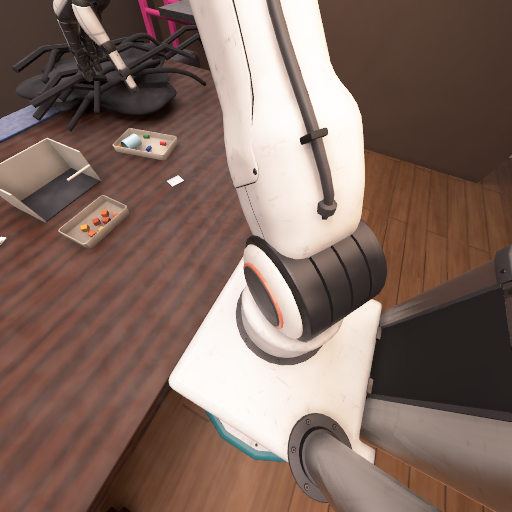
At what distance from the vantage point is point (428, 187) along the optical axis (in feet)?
5.815

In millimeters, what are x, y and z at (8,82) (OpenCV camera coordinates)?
(-1562, -1095, 1306)

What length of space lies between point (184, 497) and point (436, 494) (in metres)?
1.002

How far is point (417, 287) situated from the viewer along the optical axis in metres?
1.291

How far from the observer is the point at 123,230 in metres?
0.539

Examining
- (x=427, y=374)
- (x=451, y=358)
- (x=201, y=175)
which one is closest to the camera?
(x=451, y=358)

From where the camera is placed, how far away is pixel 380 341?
1.173ft

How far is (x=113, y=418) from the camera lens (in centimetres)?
34.7

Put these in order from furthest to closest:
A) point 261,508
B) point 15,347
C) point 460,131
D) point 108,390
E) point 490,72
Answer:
1. point 460,131
2. point 490,72
3. point 261,508
4. point 15,347
5. point 108,390

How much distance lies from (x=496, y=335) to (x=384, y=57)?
2.122 metres

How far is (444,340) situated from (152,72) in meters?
1.123

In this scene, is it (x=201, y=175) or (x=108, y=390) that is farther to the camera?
(x=201, y=175)

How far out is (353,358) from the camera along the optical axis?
13.67 inches

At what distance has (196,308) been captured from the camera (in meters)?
0.446

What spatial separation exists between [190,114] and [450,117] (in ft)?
6.451

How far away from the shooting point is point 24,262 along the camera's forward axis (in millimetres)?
481

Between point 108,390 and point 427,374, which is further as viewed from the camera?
point 108,390

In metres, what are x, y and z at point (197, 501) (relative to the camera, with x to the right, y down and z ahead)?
(-0.224, 0.941, 0.793)

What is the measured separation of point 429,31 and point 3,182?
2.293m

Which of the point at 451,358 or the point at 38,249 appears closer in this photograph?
the point at 451,358

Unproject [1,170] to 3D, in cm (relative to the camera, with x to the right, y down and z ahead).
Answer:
(-62.7, -21.1, 51.0)

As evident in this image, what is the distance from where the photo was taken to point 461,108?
1.522 meters

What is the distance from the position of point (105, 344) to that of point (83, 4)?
68.7 centimetres
